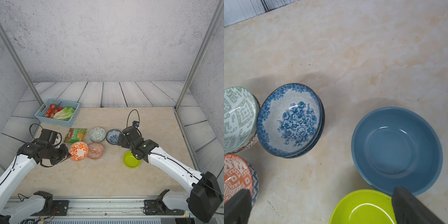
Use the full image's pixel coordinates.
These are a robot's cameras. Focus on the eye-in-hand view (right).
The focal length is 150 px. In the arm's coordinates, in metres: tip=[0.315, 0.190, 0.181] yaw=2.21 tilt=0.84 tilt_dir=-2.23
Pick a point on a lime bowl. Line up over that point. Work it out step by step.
Lime bowl: pixel (361, 213)
Going straight down, the gripper lands at: (349, 171)
Error right in the image ≈ 0.016 m
Error up in the image ≈ -0.053 m
Image right, in the arm's axes = (cos(yaw), sin(yaw)) = (cos(2.21), sin(2.21)) = (-0.597, 0.803)
Image up, in the arm's axes = (-sin(yaw), cos(yaw)) = (-0.803, -0.597)
Move = error right × image right + error up × image up = 0.016 × (-0.597, 0.803) + (-0.053) × (-0.803, -0.597) = (0.033, 0.044) m
New position = tip + move = (0.315, 0.190) + (0.033, 0.044) = (0.348, 0.234) m
Distance to move = √(0.033² + 0.044²) = 0.055 m
Lined up before the move (within 0.02 m)? 0.055 ≥ 0.02, so no
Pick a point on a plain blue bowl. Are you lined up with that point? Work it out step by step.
Plain blue bowl: pixel (396, 149)
Going straight down, the gripper lands at: (349, 171)
Error right in the image ≈ 0.077 m
Error up in the image ≈ 0.032 m
Image right, in the arm's axes = (cos(yaw), sin(yaw)) = (cos(2.21), sin(2.21)) = (-0.597, 0.803)
Image up, in the arm's axes = (-sin(yaw), cos(yaw)) = (-0.803, -0.597)
Move = error right × image right + error up × image up = 0.077 × (-0.597, 0.803) + 0.032 × (-0.803, -0.597) = (-0.072, 0.043) m
New position = tip + move = (0.315, 0.190) + (-0.072, 0.043) = (0.243, 0.233) m
Distance to move = √((-0.072)² + 0.043²) = 0.084 m
Lined up (within 0.02 m)? 0.084 ≥ 0.02, so no
